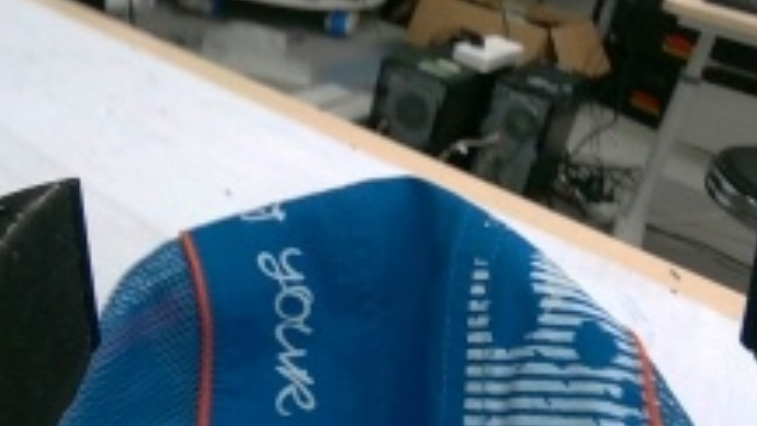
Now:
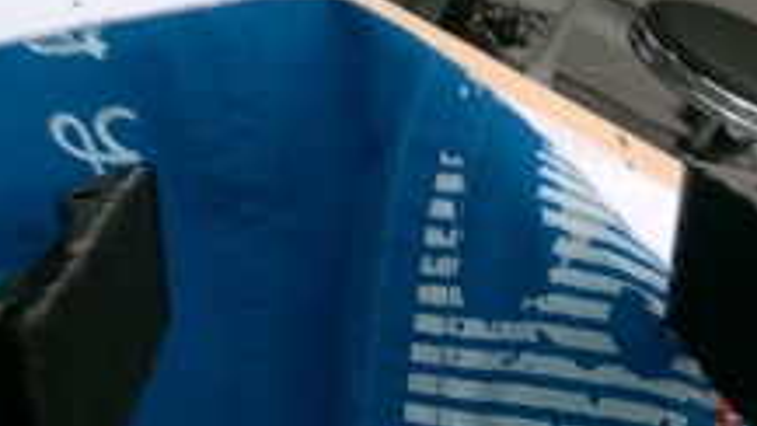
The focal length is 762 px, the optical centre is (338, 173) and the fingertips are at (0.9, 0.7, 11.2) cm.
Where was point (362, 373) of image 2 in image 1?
[440, 387]
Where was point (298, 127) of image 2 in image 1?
[395, 254]
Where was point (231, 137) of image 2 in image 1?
[356, 263]
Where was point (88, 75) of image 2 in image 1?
[276, 231]
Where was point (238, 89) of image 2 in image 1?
[359, 233]
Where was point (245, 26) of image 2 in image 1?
[362, 197]
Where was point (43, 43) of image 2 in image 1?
[249, 215]
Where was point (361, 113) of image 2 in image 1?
[429, 241]
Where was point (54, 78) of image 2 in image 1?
[257, 234]
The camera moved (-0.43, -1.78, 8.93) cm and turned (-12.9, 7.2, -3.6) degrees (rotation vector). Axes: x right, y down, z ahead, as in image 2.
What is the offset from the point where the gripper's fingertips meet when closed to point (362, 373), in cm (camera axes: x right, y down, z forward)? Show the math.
Same point in image 1: (440, 387)
Lens distortion: small
Without the rotation = (440, 387) rotated by (12.9, -7.2, 3.6) degrees = (334, 212)
Shift in y = 212 - 373 = -161 px
Pixels from centre = 212 - 173 = 39 px
Depth = (focal length * move down - pixels from centre * move ahead) / shift = (762 * (-1.78) - 39 * 8.93) / (-161) = (-1356.36 - 348.27) / (-161) = -1704.63 / (-161) = 10.6 cm
Right of the camera = (x - centre x) * depth / focal length = (362 - 338) * 10.6 / 762 = 0.3 cm
Down from the camera = (y - centre y) * depth / focal length = (373 - 173) * 10.6 / 762 = 2.8 cm
Offset = (right, down, depth) - fingertips = (0.3, 2.8, 10.6) - (0.9, 0.7, 11.2) = (-0.6, 2.1, -0.6) cm
Would the fingertips close on that exact spot? no
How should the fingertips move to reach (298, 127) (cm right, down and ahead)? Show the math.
Same point in image 1: (395, 254)
Lens distortion: small
Without the rotation = (395, 254) rotated by (12.9, -7.2, 3.6) degrees = (299, 82)
Shift in y = 82 - 127 = -45 px
Pixels from centre = 82 - 173 = -91 px
Depth = (focal length * move down - pixels from centre * move ahead) / shift = (762 * (-1.78) - (-91) * 8.93) / (-45) = (-1356.36 - (-812.63)) / (-45) = -543.73 / (-45) = 12.1 cm
Right of the camera = (x - centre x) * depth / focal length = (298 - 338) * 12.1 / 762 = -0.6 cm
Down from the camera = (y - centre y) * depth / focal length = (127 - 173) * 12.1 / 762 = -0.7 cm
Offset = (right, down, depth) - fingertips = (-0.6, -0.7, 12.1) - (0.9, 0.7, 11.2) = (-1.5, -1.4, 0.9) cm
Would the fingertips close on that exact spot? maybe
